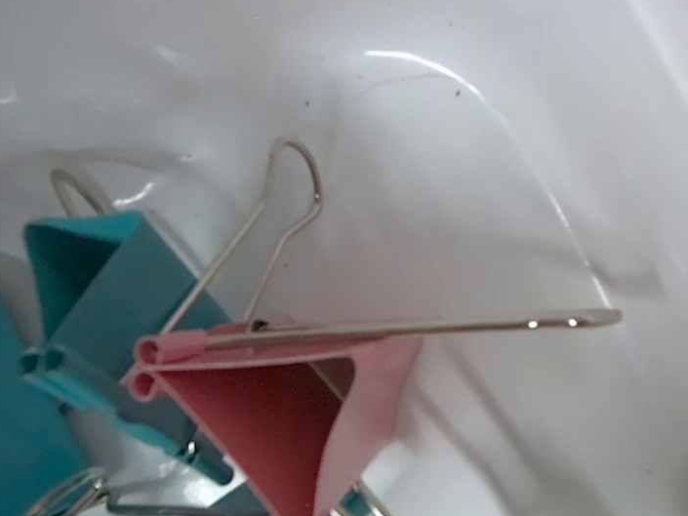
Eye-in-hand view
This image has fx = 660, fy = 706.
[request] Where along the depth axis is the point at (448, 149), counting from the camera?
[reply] Roughly 13.3 centimeters.
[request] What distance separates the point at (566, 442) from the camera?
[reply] Roughly 12.5 centimeters.
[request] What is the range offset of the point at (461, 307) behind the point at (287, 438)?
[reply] Roughly 3.6 centimeters.
